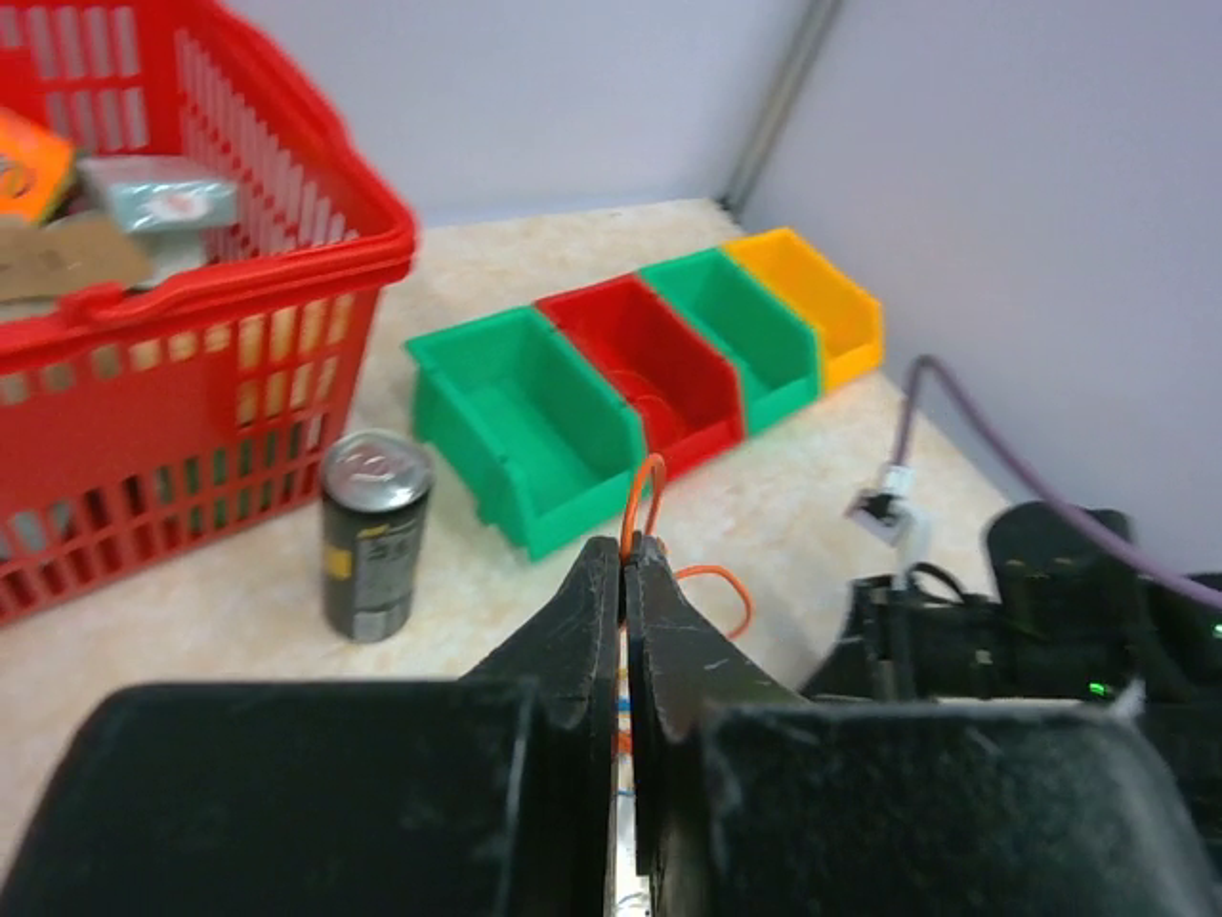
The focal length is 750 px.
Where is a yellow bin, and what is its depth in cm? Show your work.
Pixel: (842, 314)
Edges: (769, 231), (868, 370)
Size in pixels = √((868 - 769)² + (370 - 231)²) = 171 px
Physical size ≈ 18.6 cm
Distance = focal length × physical size / size in pixels = 750 × 18.6 / 171 = 81.6 cm
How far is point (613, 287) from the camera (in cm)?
66.7
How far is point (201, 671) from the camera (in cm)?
43.8
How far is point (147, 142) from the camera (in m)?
0.531
